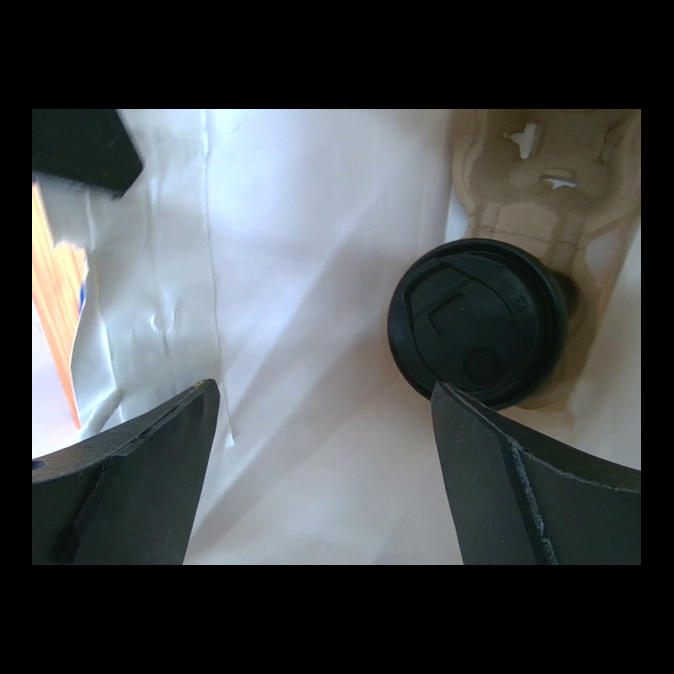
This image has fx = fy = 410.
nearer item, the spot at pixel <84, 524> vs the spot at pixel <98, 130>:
the spot at pixel <84, 524>
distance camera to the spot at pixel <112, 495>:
7 centimeters
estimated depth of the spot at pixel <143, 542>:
9 centimeters
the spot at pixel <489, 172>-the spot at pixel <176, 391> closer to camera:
the spot at pixel <176, 391>
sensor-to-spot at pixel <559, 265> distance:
23 centimeters
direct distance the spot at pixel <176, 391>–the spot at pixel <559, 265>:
20 centimeters
